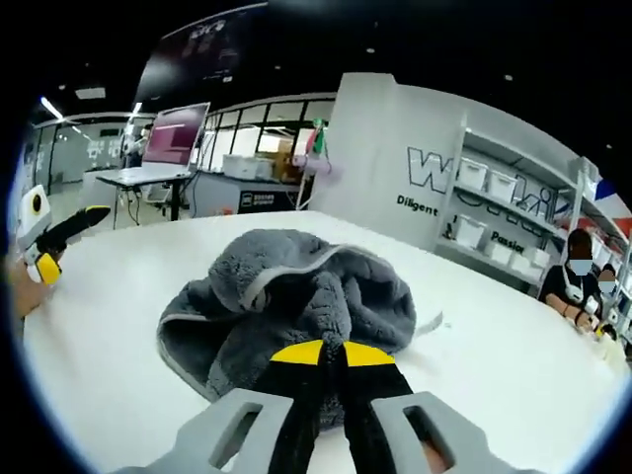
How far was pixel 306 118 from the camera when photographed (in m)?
3.455

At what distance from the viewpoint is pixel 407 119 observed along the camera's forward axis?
2159 mm

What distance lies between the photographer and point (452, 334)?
12.06 inches

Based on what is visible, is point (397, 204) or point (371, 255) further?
point (397, 204)

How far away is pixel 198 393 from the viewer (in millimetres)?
125

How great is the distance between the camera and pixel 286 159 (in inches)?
102.92

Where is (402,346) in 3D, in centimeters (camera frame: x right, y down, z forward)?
(8.9, 11.9, 22.2)

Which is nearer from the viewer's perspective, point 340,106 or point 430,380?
point 430,380

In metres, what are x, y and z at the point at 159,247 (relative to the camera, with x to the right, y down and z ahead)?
(-0.357, 0.000, 0.334)

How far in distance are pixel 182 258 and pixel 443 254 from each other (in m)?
2.501

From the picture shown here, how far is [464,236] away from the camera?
176.9cm

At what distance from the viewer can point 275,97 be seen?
361.2cm

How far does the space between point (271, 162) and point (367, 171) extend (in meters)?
1.266

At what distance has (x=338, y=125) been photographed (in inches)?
97.03

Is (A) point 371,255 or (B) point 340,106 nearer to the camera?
(A) point 371,255

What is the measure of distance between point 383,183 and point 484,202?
1304mm

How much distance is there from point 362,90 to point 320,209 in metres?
1.815

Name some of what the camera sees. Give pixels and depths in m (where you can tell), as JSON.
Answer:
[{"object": "table", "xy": [513, 385]}, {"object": "towel", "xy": [286, 291], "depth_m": 0.185}, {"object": "lettered wall", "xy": [420, 186], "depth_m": 2.304}]
